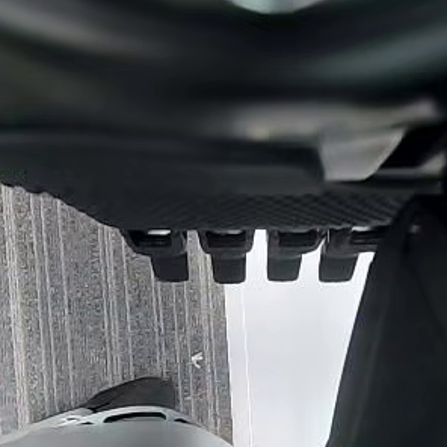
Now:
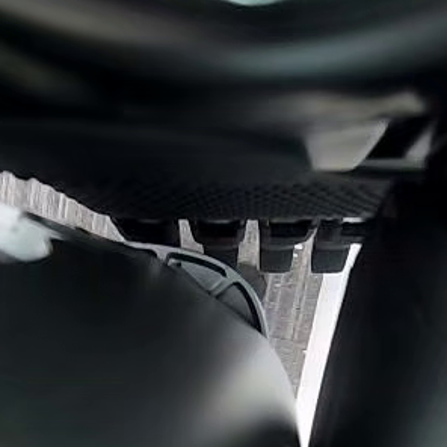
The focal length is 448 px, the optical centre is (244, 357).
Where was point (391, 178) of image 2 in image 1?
on the gripper
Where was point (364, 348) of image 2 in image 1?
on the gripper
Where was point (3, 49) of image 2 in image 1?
on the gripper
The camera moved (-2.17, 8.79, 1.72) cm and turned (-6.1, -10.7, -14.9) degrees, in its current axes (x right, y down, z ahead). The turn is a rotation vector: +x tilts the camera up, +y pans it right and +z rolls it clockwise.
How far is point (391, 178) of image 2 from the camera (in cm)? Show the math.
Same point in image 1: it moves with the camera, so can't triangulate
Depth ≈ 6.0 cm
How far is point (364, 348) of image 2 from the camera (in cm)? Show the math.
Same point in image 1: it moves with the camera, so can't triangulate
Depth ≈ 5.9 cm
